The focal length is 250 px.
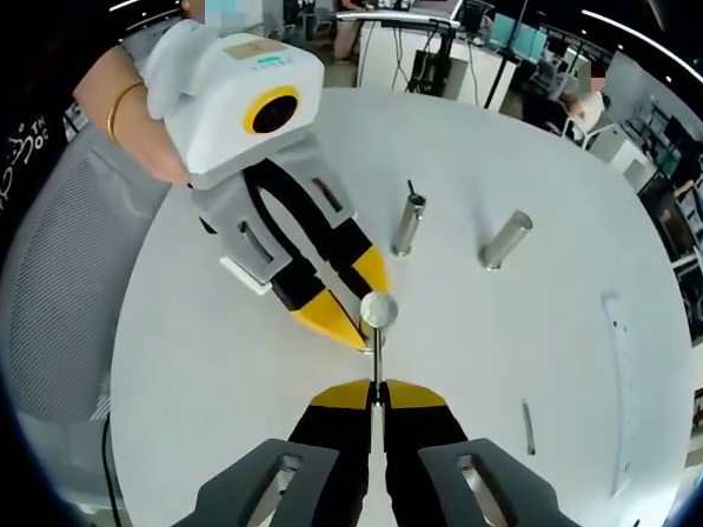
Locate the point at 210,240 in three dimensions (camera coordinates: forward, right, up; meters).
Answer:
(0.217, -0.138, 0.023)

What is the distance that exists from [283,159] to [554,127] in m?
2.491

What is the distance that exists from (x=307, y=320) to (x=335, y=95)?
0.419 meters

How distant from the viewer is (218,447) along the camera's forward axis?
12.9cm

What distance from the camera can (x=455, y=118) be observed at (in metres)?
0.362

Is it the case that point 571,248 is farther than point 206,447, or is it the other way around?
point 571,248

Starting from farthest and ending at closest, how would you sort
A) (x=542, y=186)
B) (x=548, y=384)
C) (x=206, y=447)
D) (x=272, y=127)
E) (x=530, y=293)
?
(x=542, y=186) > (x=530, y=293) > (x=548, y=384) > (x=206, y=447) > (x=272, y=127)

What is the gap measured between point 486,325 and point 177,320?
26.6 centimetres

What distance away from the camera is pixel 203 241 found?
0.216 m

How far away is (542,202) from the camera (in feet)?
0.882

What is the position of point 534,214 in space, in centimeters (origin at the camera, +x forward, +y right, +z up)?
(25.5, 23.2, 6.5)

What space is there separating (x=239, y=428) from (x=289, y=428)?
0.126 ft

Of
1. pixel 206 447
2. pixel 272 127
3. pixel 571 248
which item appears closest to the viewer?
pixel 272 127

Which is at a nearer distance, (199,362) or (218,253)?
(199,362)

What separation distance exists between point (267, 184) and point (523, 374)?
0.245 m

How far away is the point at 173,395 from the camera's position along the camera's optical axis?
0.144m

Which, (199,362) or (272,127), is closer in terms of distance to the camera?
(272,127)

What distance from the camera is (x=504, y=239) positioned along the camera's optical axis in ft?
0.589

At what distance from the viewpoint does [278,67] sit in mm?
70

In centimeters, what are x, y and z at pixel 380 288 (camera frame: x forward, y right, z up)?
(15.0, 1.8, -1.5)

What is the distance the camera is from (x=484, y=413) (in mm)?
147

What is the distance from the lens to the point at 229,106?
0.070 meters

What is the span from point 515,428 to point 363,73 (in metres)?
1.920
